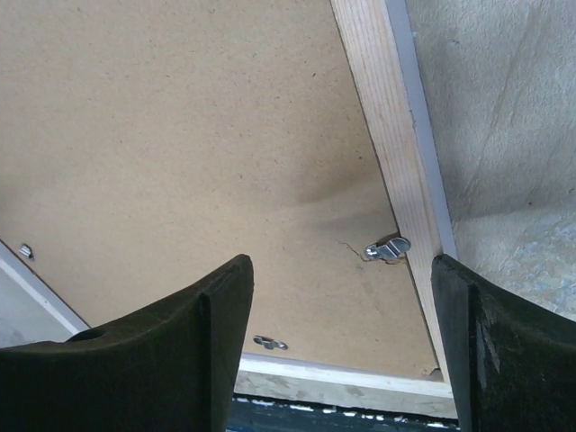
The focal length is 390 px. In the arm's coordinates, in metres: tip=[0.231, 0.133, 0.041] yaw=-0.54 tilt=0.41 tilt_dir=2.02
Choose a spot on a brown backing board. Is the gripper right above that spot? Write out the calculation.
Brown backing board: at (166, 152)
Where the gripper would land: (357, 233)
Offset right in the image ~ -0.090 m
Offset up in the image ~ 0.022 m
Image right, in the arm's axes = (cos(yaw), sin(yaw)) = (cos(-0.54), sin(-0.54)) = (0.858, -0.514)
Image up, in the arm's axes = (-sin(yaw), cos(yaw)) = (0.514, 0.858)
Move = offset right * image right + offset up * image up = -0.090 * (0.858, -0.514) + 0.022 * (0.514, 0.858) = (-0.066, 0.065) m
Target = tip + move = (0.231, 0.133) + (-0.066, 0.065) = (0.165, 0.198) m
Distance to move = sqrt((-0.066)**2 + 0.065**2) = 0.093 m
Lined up (within 0.02 m)? 0.093 >= 0.02, so no
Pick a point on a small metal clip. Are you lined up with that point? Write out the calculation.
Small metal clip: at (385, 251)
Where the gripper would land: (357, 233)
Offset right in the image ~ 0.013 m
Offset up in the image ~ -0.005 m
Image right, in the arm's axes = (cos(yaw), sin(yaw)) = (cos(-0.54), sin(-0.54)) = (0.858, -0.514)
Image up, in the arm's axes = (-sin(yaw), cos(yaw)) = (0.514, 0.858)
Move = offset right * image right + offset up * image up = 0.013 * (0.858, -0.514) + (-0.005) * (0.514, 0.858) = (0.009, -0.011) m
Target = tip + move = (0.231, 0.133) + (0.009, -0.011) = (0.240, 0.122) m
Distance to move = sqrt(0.009**2 + (-0.011)**2) = 0.014 m
Lined up (within 0.02 m)? 0.014 < 0.02, so yes
